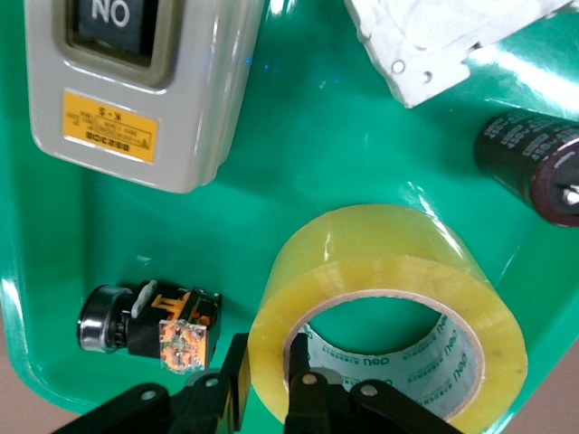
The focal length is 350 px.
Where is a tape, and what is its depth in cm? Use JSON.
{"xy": [463, 371], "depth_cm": 14.6}
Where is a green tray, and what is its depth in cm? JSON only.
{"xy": [327, 142], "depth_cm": 15.5}
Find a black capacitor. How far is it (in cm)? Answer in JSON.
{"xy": [527, 149], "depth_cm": 11.0}
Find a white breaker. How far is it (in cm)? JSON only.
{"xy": [417, 41], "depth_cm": 10.4}
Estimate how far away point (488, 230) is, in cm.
16.2
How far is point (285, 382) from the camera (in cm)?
14.7
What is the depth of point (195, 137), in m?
0.112
